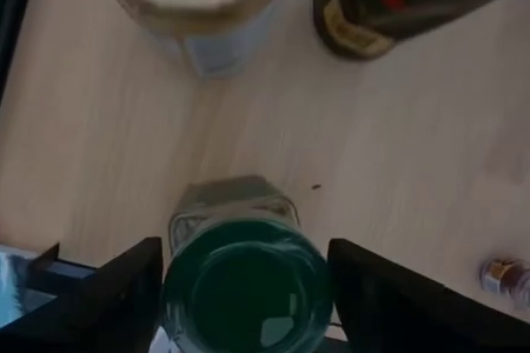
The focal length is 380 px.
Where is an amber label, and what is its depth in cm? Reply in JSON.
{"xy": [352, 37], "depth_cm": 16.5}
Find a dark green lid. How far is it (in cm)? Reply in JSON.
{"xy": [229, 311], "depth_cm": 8.4}
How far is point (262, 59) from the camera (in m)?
0.193
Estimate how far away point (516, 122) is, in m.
0.339
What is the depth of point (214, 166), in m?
0.201
